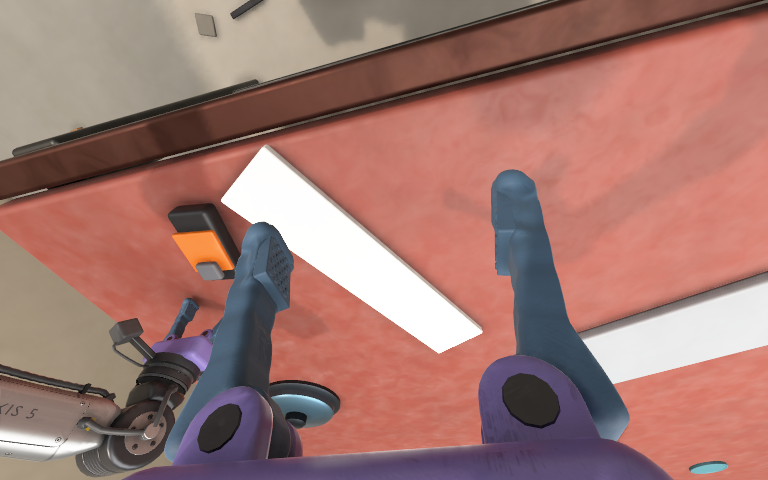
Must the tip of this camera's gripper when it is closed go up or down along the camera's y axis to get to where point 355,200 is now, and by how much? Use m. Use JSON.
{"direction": "up", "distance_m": 0.047}

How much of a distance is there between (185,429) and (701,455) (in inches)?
63.87

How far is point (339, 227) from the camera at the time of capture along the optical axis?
0.399 meters

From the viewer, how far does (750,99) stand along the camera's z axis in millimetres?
309

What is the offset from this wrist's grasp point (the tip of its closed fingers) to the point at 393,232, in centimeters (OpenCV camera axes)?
(1.5, -0.2, 28.6)

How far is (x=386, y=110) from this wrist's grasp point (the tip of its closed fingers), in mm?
239

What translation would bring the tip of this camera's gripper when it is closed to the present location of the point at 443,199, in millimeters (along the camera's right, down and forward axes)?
(84, -48, 252)

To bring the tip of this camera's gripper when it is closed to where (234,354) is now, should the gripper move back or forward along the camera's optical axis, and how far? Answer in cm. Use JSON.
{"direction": "back", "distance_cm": 5.7}

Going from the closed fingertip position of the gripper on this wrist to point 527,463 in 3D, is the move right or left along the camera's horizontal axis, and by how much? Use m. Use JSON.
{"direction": "right", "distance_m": 0.019}

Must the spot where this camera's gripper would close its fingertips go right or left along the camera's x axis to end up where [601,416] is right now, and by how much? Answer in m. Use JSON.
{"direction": "right", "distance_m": 0.039}

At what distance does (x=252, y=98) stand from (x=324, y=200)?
14.9 cm

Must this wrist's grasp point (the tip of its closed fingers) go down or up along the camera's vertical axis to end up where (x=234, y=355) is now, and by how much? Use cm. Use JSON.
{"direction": "down", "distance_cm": 4.2}

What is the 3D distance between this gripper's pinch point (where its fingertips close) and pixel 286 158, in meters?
0.272

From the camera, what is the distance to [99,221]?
0.417 metres

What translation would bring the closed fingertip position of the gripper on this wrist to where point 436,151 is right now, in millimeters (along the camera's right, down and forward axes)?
(67, -103, 213)

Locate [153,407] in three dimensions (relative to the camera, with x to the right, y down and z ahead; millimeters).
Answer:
(-278, 202, 331)

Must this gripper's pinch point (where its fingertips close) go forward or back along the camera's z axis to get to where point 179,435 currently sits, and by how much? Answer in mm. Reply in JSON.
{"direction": "back", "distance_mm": 73}

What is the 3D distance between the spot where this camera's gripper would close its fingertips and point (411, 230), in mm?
287

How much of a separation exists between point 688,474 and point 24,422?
6.218 feet

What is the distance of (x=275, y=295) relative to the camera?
0.112 meters
